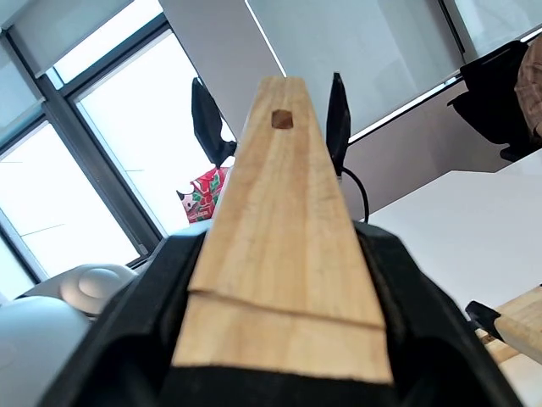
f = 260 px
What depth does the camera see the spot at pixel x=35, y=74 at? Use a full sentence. The spot at pixel x=35, y=74 sits 185.1 centimeters from the camera.
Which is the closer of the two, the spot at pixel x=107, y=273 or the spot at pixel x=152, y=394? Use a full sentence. Checking the spot at pixel x=107, y=273 against the spot at pixel x=152, y=394, the one with less depth is the spot at pixel x=152, y=394.
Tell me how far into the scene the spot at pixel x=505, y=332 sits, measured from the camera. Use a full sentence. The camera sees the spot at pixel x=505, y=332 at a depth of 16.5 centimeters.
